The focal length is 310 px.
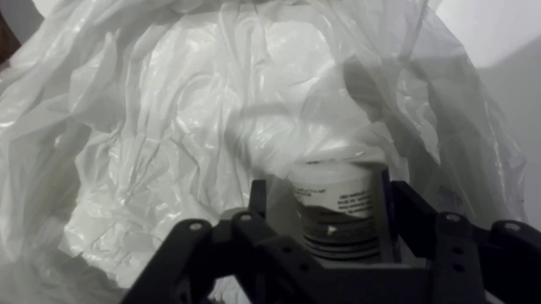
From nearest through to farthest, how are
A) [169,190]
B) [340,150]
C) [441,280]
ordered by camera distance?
[441,280] → [340,150] → [169,190]

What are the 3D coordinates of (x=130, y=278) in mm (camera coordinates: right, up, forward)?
(-88, -78, 194)

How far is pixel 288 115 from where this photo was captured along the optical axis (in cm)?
17.0

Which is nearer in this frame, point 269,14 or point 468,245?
point 468,245

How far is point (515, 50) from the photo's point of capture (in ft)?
0.540

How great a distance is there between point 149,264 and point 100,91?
0.343ft

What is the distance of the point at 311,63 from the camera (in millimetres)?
166

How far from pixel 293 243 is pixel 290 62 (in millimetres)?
104

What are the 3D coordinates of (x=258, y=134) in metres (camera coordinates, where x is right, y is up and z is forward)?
(-0.008, 0.011, 0.173)

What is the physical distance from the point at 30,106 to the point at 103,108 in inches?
1.27

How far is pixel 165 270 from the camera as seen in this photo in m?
0.092

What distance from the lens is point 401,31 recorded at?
125 millimetres

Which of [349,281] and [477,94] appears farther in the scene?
[477,94]

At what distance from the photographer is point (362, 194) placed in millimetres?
129

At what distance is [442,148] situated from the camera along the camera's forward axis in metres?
0.143

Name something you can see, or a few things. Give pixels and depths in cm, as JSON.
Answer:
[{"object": "white-lidded container", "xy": [338, 190], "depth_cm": 12.9}]

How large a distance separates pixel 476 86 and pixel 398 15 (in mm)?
43

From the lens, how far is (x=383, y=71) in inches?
5.53
